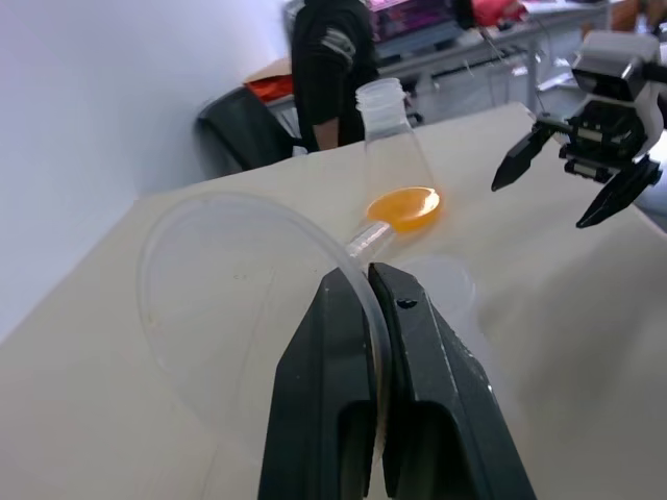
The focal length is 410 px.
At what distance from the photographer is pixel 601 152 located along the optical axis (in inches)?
12.57

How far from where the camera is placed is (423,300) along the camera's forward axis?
7.5 centimetres

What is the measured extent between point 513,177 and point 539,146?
3.3 cm

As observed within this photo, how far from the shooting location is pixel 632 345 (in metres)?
0.291

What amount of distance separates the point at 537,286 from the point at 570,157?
4.50 inches

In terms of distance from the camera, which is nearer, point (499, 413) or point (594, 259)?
point (499, 413)

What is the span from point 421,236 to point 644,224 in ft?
0.693

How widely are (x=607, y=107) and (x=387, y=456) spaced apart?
33.9cm

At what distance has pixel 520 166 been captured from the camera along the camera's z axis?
35.4 cm

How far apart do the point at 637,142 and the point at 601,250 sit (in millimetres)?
112

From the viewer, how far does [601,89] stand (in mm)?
295

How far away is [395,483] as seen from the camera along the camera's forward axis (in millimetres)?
69

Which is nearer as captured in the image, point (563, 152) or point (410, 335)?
point (410, 335)

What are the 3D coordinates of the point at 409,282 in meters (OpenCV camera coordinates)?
(0.015, 0.006, 0.081)

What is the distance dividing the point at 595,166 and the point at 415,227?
0.195 metres

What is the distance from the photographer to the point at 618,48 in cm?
27.6

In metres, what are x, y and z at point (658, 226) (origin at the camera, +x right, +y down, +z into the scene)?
(0.302, -0.025, 0.377)

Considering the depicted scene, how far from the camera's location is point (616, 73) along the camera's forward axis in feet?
0.894

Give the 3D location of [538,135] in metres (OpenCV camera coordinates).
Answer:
(0.175, -0.100, 0.348)

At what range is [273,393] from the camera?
0.205ft
